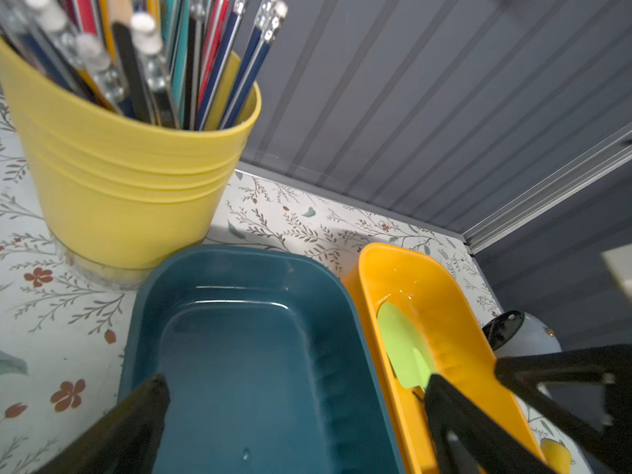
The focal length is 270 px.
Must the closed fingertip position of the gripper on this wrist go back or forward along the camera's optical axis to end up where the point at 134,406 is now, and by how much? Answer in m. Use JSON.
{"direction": "back", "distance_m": 0.022}

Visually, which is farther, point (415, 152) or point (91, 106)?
point (415, 152)

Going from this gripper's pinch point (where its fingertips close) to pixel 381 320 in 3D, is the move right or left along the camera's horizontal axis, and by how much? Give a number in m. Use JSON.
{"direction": "right", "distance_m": 0.082}

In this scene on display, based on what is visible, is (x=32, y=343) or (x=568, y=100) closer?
(x=32, y=343)

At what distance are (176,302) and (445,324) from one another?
0.302 metres

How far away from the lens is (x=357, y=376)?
208 millimetres

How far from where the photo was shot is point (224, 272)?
0.680 feet

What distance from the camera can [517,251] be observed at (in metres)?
0.594

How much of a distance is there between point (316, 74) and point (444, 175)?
0.297 metres

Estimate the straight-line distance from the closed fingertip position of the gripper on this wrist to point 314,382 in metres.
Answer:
0.158

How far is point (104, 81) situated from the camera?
77mm

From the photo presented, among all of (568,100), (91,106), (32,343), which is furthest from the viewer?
(568,100)

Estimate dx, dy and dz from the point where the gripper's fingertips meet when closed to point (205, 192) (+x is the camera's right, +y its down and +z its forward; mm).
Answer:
(-55, -74, 51)

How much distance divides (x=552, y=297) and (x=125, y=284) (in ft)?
2.230

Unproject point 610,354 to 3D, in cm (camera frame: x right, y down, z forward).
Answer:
(17.2, 6.5, 17.1)

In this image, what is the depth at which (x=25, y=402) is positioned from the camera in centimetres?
14.0

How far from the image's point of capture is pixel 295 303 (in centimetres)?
25.8

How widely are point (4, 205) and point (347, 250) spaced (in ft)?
1.112

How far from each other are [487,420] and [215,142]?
0.434ft

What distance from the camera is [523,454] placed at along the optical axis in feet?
0.215

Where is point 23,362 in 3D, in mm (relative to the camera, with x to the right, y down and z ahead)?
(-180, 72, 148)

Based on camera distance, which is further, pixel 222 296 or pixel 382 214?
pixel 382 214

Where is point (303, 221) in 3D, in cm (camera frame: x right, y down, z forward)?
(-1.8, -2.0, 35.6)

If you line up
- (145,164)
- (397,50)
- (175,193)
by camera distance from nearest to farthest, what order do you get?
(145,164) → (175,193) → (397,50)

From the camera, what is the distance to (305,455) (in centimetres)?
20.4

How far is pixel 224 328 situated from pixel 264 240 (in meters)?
0.108

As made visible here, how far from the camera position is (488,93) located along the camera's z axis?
379 mm
